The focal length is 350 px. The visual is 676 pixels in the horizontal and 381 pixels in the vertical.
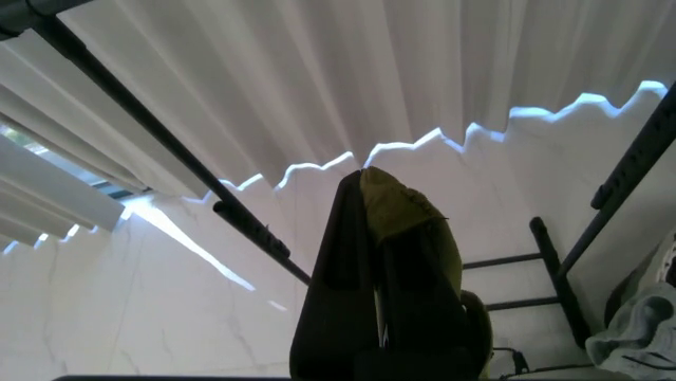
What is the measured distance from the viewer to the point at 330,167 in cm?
156.3

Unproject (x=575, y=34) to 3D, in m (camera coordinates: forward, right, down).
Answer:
(1.078, 0.754, -0.504)

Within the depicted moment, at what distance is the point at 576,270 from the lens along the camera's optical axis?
107.7 cm

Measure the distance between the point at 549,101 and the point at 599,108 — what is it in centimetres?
20.2

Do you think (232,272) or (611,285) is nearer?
(611,285)

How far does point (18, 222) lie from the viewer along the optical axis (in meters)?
1.66

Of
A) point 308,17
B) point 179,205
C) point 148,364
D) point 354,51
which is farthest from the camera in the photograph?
point 179,205

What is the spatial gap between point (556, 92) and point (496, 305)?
2.698 ft

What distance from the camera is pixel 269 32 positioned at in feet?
3.37

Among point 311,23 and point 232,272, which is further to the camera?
point 232,272

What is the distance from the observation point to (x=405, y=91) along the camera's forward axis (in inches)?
48.82

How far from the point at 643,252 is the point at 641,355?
2.062 feet

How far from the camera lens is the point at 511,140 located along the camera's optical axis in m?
1.37

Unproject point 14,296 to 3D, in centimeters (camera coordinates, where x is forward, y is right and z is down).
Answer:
(170.0, -162.6, 52.0)

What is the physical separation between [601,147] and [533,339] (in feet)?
2.49

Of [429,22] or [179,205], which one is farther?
[179,205]

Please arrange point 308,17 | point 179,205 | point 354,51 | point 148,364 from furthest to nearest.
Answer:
point 179,205 → point 148,364 → point 354,51 → point 308,17

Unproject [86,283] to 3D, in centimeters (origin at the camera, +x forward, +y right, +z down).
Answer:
(162.3, -120.8, 43.2)

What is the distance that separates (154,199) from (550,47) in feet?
6.08

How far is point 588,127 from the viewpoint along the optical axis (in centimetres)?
130.9

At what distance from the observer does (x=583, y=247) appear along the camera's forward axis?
831 millimetres

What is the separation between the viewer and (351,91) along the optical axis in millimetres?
1239

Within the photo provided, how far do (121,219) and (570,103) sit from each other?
2.14 meters
